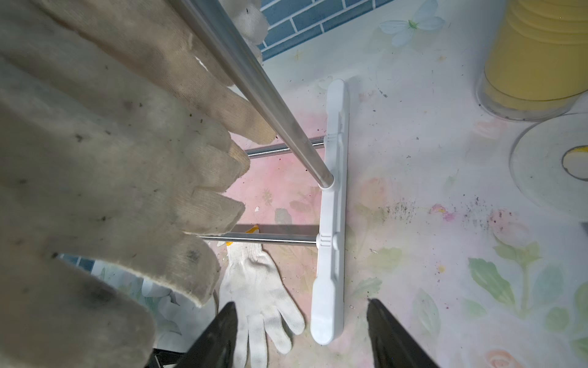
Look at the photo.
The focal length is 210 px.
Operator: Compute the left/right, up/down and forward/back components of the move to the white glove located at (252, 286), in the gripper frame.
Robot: left 3.0 inches, down 8.0 inches and forward 7.1 inches
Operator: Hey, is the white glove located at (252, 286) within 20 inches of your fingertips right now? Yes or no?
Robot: yes
